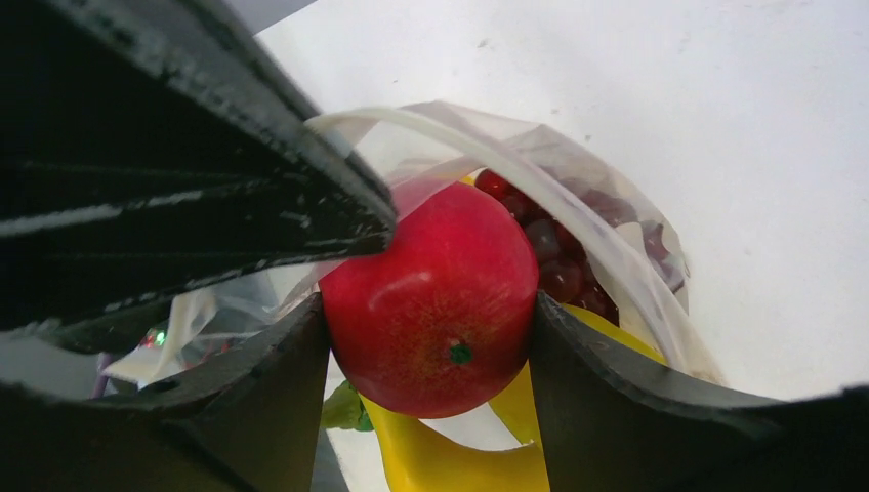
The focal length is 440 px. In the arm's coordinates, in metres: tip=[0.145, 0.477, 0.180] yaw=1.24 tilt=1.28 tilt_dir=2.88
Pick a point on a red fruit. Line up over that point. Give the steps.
Red fruit: pixel (430, 288)
Going straight down, the gripper lands at: (431, 302)
Error right in the image ≈ 0.007 m
Error up in the image ≈ -0.006 m (as if seen from straight overhead; perspective puts the point's pixel above the landing spot)
Image right, in the arm's axes = (cos(yaw), sin(yaw)) = (cos(1.24), sin(1.24)) = (0.325, 0.946)
Image up, in the arm's axes = (-sin(yaw), cos(yaw)) = (-0.946, 0.325)
Move = error right × image right + error up × image up = 0.007 × (0.325, 0.946) + (-0.006) × (-0.946, 0.325) = (0.008, 0.005) m
Goal = tip + move = (0.145, 0.477) + (0.008, 0.005) = (0.153, 0.482) m
Distance to move = √(0.008² + 0.005²) = 0.009 m
Lined up already (within 0.02 m)? 0.009 < 0.02, so yes
